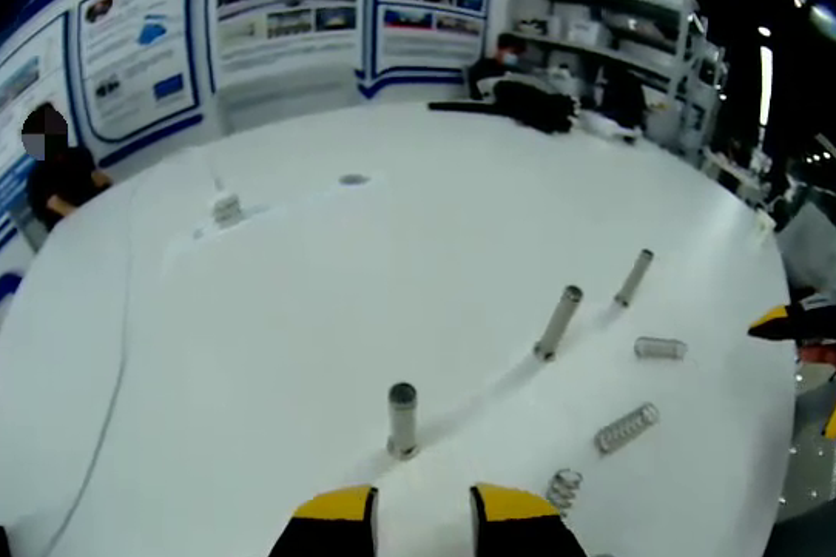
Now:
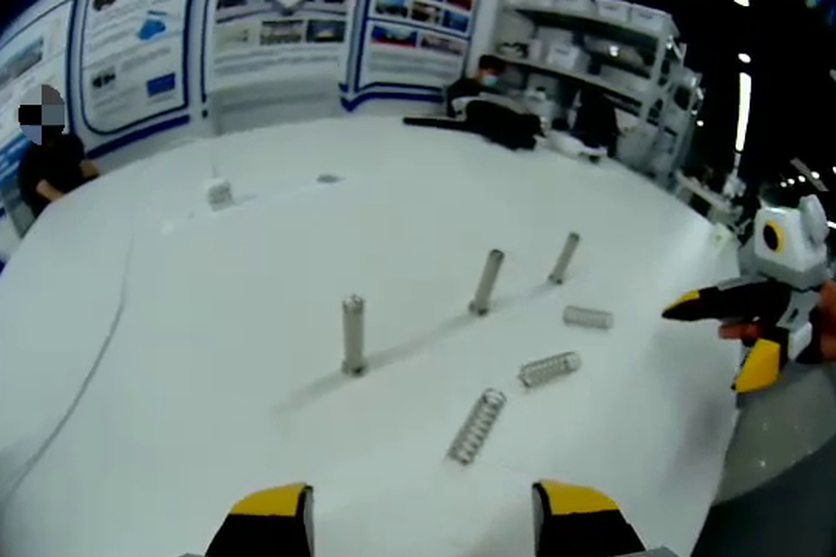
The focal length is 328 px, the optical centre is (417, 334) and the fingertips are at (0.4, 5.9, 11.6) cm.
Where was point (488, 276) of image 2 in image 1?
[560, 317]
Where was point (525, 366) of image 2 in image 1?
[602, 431]
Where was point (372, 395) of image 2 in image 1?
[428, 478]
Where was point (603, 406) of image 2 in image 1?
[679, 463]
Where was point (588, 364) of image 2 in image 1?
[664, 412]
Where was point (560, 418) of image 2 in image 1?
[636, 487]
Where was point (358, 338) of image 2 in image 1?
[410, 427]
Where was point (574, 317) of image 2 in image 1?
[646, 349]
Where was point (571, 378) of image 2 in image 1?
[648, 433]
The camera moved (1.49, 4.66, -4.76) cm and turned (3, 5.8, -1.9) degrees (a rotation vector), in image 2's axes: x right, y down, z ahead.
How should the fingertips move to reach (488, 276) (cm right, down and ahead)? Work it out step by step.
Match in image 1: (560, 317)
Lens distortion: small
Without the rotation = (560, 317) rotated by (-3, -5.8, 1.9) degrees = (522, 339)
Parallax in y = 339 - 276 = 63 px
Pixels from centre = 339 - 334 = 5 px
Depth = (focal length * move down - pixels from centre * move ahead) / parallax = (328 * 4.66 - 5 * (-4.76)) / 63 = (1528.48 - (-23.8)) / 63 = 1552.28 / 63 = 24.6 cm
Right of the camera = (x - centre x) * depth / focal length = (488 - 417) * 24.6 / 328 = 5.3 cm
Down from the camera = (y - centre y) * depth / focal length = (276 - 334) * 24.6 / 328 = -4.4 cm
Offset = (right, down, depth) - fingertips = (5.3, -4.4, 24.6) - (0.4, 5.9, 11.6) = (4.9, -10.3, 13.0) cm
Would the fingertips close on that exact spot? no
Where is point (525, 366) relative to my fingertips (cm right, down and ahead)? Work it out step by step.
Match in image 1: (602, 431)
Lens distortion: too large to triangulate
Depth by eye ≈ 22.4 cm
Right of the camera ≈ 7.6 cm
Down from the camera ≈ 2.3 cm
Offset = (right, down, depth) - fingertips = (7.6, 2.3, 22.4) - (0.4, 5.9, 11.6) = (7.2, -3.6, 10.8) cm
Would the fingertips close on that exact spot? no
